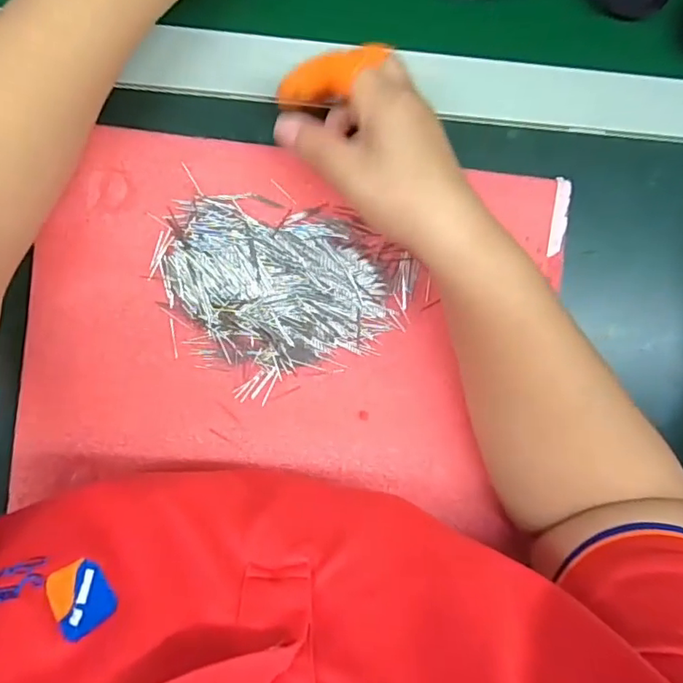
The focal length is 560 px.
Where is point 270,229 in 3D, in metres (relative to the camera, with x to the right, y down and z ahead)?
(-0.047, -0.072, 0.358)

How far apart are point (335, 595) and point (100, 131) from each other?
1.014 ft

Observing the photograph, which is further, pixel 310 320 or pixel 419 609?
pixel 310 320

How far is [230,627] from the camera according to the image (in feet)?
0.714

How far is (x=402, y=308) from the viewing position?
14.81 inches

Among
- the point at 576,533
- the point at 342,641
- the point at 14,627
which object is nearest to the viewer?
the point at 14,627

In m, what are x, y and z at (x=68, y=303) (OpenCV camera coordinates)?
(-0.175, -0.024, 0.345)

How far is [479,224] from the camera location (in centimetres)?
30.1

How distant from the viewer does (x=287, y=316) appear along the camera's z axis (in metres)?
0.359

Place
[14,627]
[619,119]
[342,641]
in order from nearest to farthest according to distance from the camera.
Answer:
[14,627] → [342,641] → [619,119]

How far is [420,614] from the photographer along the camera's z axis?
226mm

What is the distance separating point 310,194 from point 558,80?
190 mm

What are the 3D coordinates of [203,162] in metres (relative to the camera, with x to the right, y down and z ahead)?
(-0.091, -0.116, 0.354)

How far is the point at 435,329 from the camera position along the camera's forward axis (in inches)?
14.97

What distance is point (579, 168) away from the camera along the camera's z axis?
0.398m

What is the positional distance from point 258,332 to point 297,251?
0.058 metres

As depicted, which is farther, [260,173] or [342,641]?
[260,173]

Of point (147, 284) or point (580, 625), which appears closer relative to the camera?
point (580, 625)

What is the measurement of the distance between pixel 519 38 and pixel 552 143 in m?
0.116

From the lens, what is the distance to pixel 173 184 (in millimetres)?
351

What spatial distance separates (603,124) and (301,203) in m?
0.216

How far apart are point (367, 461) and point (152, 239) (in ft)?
0.661

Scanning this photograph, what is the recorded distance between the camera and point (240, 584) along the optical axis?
0.774ft
